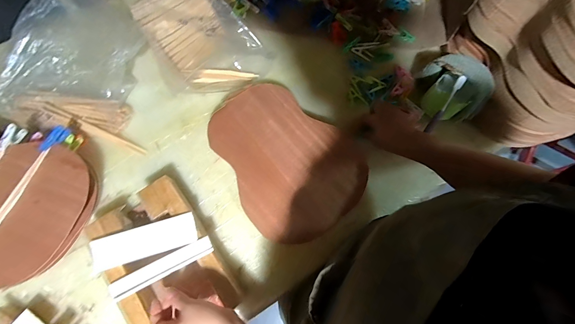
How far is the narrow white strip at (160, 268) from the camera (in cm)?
46.3
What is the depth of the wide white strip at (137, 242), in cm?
47.1
